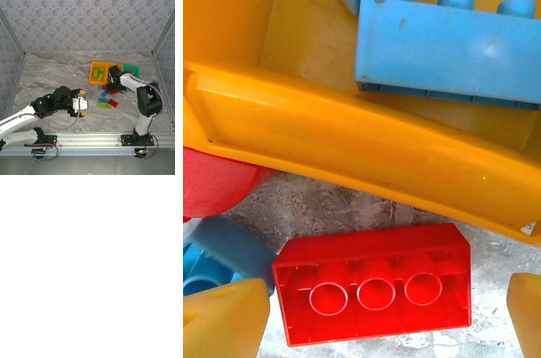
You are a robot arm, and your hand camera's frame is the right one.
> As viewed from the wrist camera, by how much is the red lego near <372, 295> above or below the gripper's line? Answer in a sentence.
Aligning the fingers with the red lego near <372, 295>, as seen in the wrist camera, takes a vertical move of 6mm down.
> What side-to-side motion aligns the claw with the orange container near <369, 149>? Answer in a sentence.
The left/right displacement of the orange container near <369, 149> relative to the tool tip is 5mm left.
